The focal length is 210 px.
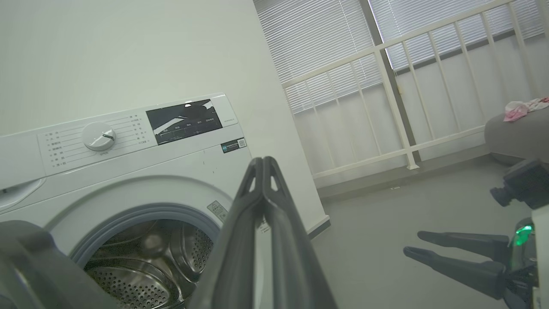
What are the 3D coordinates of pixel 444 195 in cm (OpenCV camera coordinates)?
(104.3, 29.6, 124.0)

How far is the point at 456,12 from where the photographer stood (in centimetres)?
140.7

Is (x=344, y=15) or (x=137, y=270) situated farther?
(x=344, y=15)

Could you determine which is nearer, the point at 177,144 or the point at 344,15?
the point at 177,144

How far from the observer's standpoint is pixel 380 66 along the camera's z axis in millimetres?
1611

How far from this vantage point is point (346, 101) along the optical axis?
177.0 cm

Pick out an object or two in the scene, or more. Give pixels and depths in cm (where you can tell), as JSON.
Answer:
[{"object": "washing machine door", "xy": [25, 266]}, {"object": "white railing", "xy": [386, 86], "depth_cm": 162.3}, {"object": "white washing machine", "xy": [193, 150], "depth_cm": 48.6}]

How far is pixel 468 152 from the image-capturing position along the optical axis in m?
1.60

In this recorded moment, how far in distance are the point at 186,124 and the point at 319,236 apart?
1.14 m

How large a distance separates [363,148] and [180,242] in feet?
5.17

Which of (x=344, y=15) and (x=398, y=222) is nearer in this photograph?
(x=398, y=222)

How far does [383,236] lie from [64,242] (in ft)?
4.09

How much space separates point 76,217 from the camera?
0.38 meters

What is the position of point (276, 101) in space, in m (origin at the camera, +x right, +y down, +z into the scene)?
(0.017, -0.279, 1.292)

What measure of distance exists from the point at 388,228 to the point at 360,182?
0.66 metres

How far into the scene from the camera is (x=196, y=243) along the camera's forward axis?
0.81 meters

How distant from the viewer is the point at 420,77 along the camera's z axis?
1587 mm

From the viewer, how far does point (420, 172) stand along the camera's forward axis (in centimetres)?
164.4
